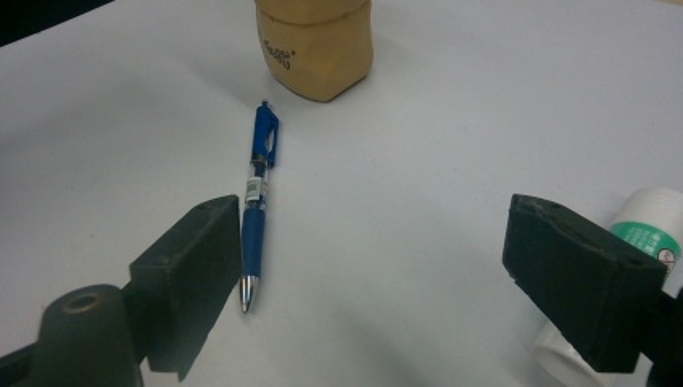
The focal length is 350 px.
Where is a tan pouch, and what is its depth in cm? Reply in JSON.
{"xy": [314, 31], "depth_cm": 20.6}
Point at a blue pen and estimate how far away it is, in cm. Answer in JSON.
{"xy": [266, 124], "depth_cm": 22.8}
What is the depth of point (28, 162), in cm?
24.3
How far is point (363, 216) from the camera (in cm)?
18.9
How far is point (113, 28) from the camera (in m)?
0.350
